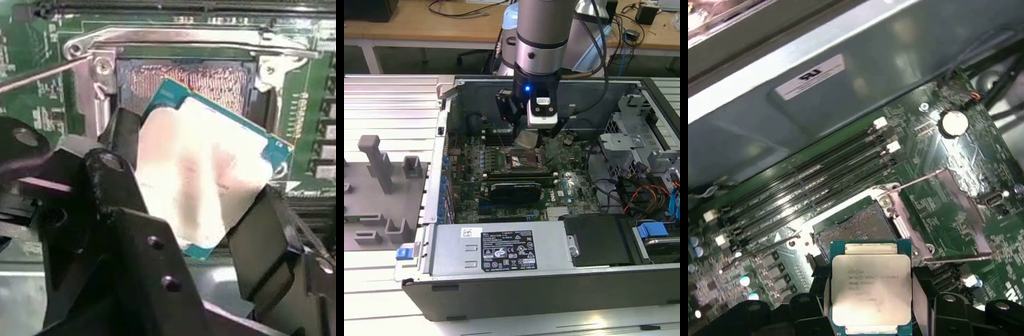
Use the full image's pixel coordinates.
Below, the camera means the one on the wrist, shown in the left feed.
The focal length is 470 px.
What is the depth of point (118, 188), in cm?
10.8
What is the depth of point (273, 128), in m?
0.213
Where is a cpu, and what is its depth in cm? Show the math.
Position in the image: (206, 180)
Edge pixels: (138, 140), (248, 205)
Span in the image = √((248 − 138)² + (205 − 140)²) = 128 px
Real span ≈ 4.0 cm
Distance from the camera = focal length × real span / span in the image = 470 × 4.0 / 128 = 14.7 cm
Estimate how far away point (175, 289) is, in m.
0.080
